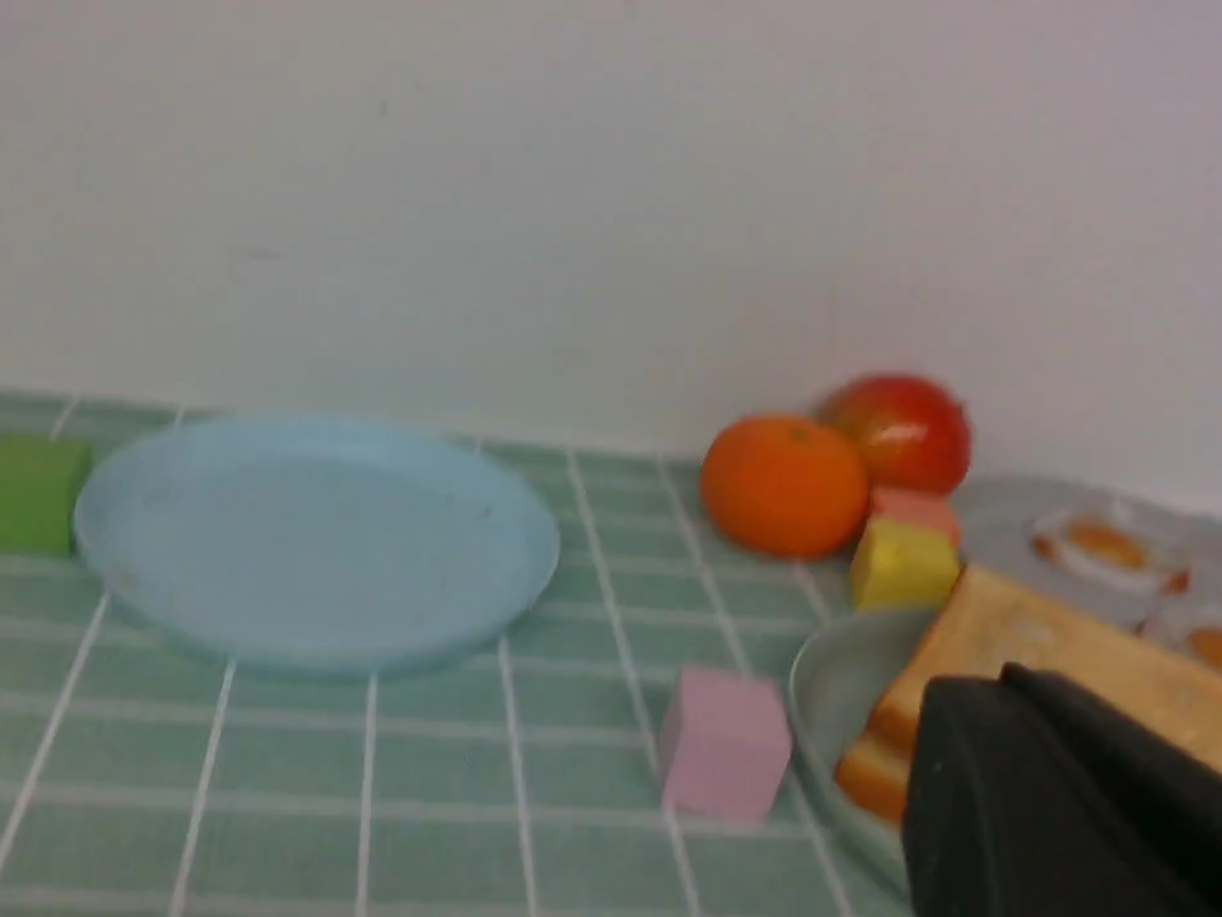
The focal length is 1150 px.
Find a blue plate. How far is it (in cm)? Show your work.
Pixel: (330, 545)
Opposite edges: (78, 540), (558, 552)
Size in the image = sqrt((558 - 78)**2 + (552 - 540)**2) = 480 px
Physical size ~ 18.1 cm
Depth = focal length * physical size / size in the image = 1150 * 18.1 / 480 = 43.4 cm
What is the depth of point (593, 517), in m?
0.532
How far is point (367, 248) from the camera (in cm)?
54.2
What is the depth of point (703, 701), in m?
0.363
